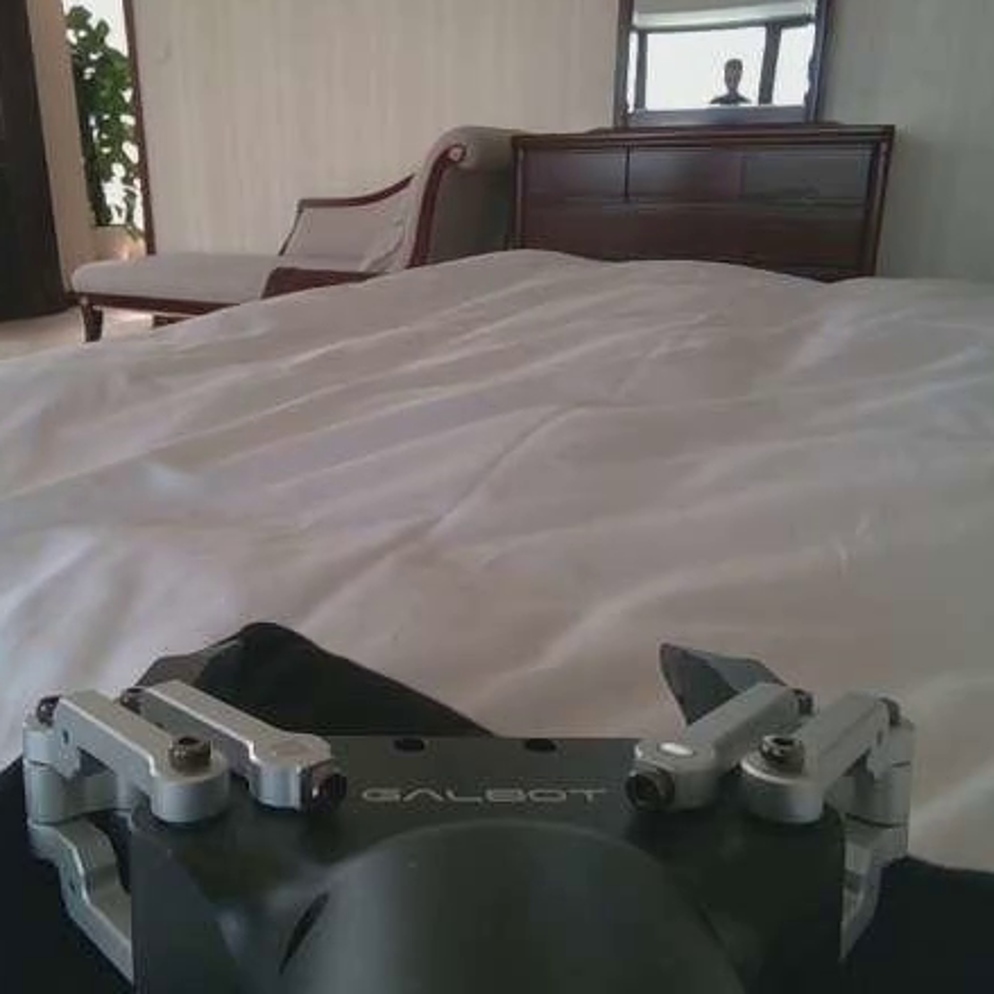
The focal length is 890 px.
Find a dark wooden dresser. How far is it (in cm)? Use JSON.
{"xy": [786, 200], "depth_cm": 266.5}
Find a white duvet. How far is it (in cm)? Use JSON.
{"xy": [508, 472], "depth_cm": 48.6}
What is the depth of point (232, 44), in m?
3.972
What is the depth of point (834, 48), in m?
2.916
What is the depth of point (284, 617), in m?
0.341
